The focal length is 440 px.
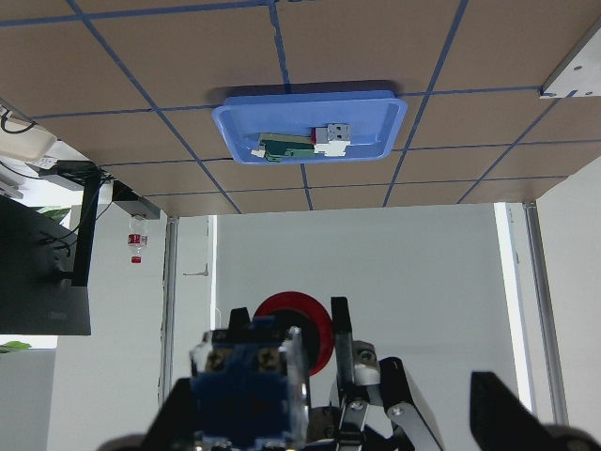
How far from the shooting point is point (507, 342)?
7.407 ft

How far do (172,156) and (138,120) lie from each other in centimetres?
17.2

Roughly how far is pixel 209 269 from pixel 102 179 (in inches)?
53.62

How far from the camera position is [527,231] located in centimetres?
138.4

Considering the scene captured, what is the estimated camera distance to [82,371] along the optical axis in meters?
2.426

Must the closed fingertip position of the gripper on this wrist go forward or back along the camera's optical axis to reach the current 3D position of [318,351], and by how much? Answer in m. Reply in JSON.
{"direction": "forward", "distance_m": 0.028}

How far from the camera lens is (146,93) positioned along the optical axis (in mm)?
725

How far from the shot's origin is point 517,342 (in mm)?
2241

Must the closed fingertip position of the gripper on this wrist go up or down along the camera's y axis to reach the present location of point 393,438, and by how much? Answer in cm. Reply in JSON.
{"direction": "down", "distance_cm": 4.7}

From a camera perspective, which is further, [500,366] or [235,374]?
[500,366]

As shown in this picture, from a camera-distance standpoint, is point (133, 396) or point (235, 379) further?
point (133, 396)

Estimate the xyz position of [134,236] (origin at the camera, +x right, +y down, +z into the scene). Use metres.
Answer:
(-0.557, 0.035, 1.452)

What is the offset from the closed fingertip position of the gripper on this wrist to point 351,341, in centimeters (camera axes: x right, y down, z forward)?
(0.9, -0.8, 2.8)

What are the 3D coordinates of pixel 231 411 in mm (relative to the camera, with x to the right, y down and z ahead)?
(-21, 54, 128)

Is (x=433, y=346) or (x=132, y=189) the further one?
(x=433, y=346)

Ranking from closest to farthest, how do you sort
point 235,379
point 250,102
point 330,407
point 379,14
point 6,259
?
point 235,379 < point 330,407 < point 379,14 < point 250,102 < point 6,259

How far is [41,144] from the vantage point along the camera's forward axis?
3.333 feet

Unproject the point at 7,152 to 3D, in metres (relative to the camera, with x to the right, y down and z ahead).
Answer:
(-0.693, -0.171, 1.020)

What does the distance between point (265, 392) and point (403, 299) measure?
2327 mm

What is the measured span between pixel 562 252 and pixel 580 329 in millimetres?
330

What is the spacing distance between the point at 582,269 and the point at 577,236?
0.143 meters

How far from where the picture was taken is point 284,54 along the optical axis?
63.1 cm

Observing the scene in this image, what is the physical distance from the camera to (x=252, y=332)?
14.0 cm

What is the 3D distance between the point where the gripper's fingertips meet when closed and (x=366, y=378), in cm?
4.7

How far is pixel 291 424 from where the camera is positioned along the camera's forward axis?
0.413ft

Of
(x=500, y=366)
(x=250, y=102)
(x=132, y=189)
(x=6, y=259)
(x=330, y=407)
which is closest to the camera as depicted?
(x=330, y=407)

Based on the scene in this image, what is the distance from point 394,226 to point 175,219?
1.361 m
